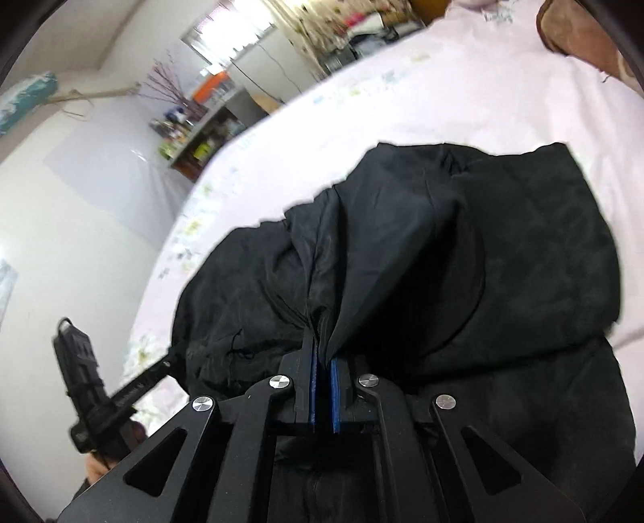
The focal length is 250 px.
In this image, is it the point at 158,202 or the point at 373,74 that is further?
the point at 158,202

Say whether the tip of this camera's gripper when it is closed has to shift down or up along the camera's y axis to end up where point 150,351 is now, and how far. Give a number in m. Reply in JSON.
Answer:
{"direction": "down", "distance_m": 0.149}

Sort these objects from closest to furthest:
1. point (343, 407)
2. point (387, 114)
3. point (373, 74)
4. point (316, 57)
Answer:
point (343, 407), point (387, 114), point (373, 74), point (316, 57)

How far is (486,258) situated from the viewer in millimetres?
131

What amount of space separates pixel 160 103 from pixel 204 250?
1876 millimetres

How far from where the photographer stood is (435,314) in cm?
12.9

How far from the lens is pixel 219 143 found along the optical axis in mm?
1532

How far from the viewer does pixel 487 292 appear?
0.122 meters

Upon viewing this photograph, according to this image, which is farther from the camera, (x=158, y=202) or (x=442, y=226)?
(x=158, y=202)

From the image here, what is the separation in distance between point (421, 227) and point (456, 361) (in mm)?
79

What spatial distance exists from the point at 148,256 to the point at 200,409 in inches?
60.24

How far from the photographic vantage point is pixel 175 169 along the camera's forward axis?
1.561 m

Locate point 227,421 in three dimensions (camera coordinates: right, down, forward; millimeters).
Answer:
(-30, 49, 65)

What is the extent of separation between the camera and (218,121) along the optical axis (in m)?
1.486

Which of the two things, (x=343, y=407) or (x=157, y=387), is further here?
(x=157, y=387)

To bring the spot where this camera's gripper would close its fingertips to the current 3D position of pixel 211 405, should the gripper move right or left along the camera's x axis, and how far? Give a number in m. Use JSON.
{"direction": "left", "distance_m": 0.037}

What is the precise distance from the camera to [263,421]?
62mm

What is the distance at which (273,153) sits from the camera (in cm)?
61.8

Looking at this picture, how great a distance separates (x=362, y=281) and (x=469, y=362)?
78 millimetres

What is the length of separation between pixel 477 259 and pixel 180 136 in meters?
2.058

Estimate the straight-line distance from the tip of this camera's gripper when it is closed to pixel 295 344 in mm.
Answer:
39

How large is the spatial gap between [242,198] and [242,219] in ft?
0.321

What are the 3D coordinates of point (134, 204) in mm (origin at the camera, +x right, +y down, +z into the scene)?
(-1186, -419, 1214)

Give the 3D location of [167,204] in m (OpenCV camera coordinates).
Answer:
(-1.062, -0.455, 1.440)

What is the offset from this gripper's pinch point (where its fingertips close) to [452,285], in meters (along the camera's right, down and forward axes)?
(0.076, -0.028, 0.000)

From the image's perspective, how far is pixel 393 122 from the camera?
367 mm

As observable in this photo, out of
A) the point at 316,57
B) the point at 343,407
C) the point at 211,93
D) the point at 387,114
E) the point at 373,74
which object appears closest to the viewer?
the point at 343,407
